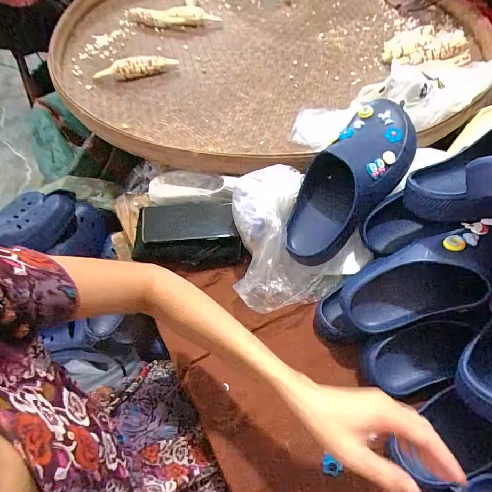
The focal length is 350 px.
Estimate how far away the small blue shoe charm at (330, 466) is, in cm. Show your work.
Edges: (329, 454), (329, 476)
Physical size ≈ 2.9 cm
Apparent size = 476 − 454 = 22 px
Depth = focal length × physical size ÷ apparent size = 350 × 2.9 ÷ 22 = 46.1 cm
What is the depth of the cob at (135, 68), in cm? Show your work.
Edges: (92, 78), (178, 60)
Physical size ≈ 24.0 cm
Apparent size = √((178 − 92)² + (78 − 60)²) = 88 px
Depth = focal length × physical size ÷ apparent size = 350 × 24.0 ÷ 88 = 95.5 cm
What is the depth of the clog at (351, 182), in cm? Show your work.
Edges: (406, 113), (287, 249)
Physical size ≈ 29.0 cm
Apparent size = √((406 − 287)² + (249 − 113)²) = 181 px
Depth = focal length × physical size ÷ apparent size = 350 × 29.0 ÷ 181 = 56.1 cm
